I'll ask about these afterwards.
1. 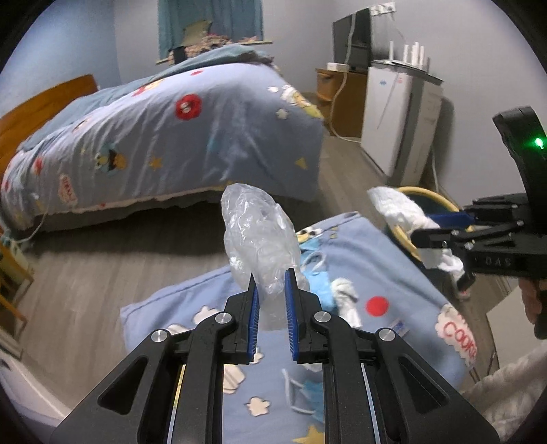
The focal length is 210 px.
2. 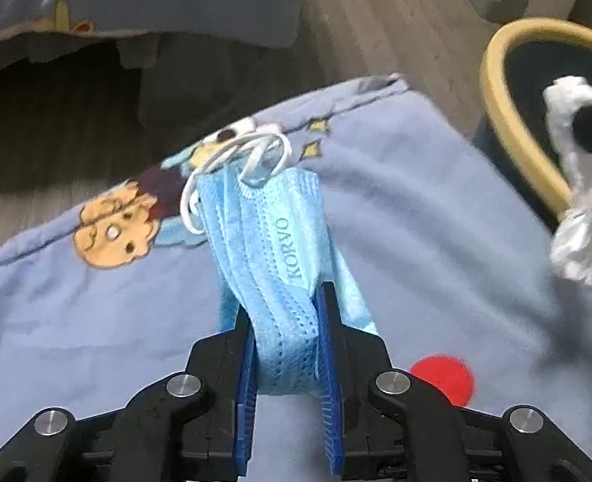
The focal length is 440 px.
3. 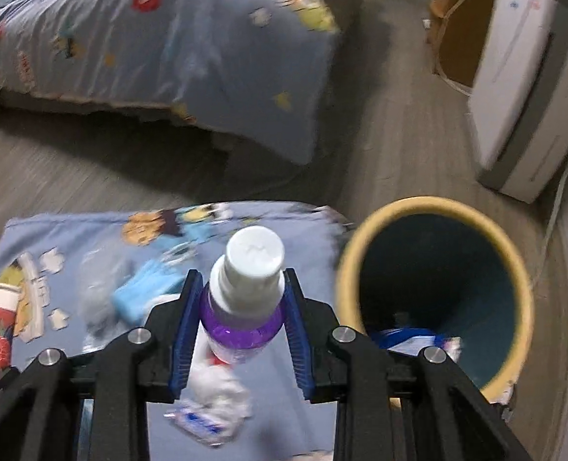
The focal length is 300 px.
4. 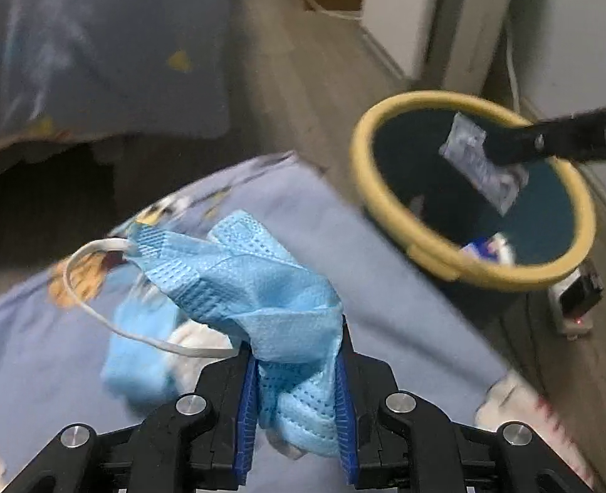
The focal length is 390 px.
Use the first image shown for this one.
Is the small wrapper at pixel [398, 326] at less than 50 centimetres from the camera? Yes
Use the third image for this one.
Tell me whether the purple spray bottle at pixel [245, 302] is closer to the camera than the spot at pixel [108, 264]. Yes
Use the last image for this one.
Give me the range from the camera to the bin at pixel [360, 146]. 33.9 centimetres
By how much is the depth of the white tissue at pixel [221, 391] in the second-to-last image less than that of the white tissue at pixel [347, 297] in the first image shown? 5.1 centimetres
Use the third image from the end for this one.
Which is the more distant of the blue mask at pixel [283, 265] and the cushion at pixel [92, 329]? The cushion
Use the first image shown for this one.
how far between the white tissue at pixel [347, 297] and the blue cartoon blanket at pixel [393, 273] 10.9 centimetres
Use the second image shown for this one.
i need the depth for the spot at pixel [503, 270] 23.3 centimetres
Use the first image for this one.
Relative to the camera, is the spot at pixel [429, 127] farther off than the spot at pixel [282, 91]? Yes
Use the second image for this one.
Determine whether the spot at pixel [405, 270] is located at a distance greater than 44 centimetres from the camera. No
